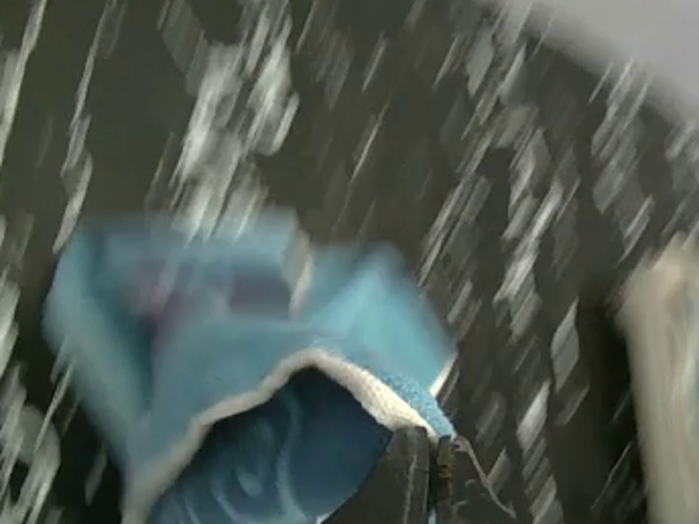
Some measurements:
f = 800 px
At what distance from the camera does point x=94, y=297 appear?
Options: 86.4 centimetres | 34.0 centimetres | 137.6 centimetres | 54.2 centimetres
34.0 centimetres
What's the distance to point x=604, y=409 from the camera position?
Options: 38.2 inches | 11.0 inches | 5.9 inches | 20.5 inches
20.5 inches
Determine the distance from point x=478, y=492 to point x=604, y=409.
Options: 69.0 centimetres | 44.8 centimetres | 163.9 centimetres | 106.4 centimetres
44.8 centimetres
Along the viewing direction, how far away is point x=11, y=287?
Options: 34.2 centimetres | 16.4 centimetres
34.2 centimetres
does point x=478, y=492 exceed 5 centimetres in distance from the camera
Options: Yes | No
Yes
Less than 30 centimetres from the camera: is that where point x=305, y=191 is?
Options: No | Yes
No
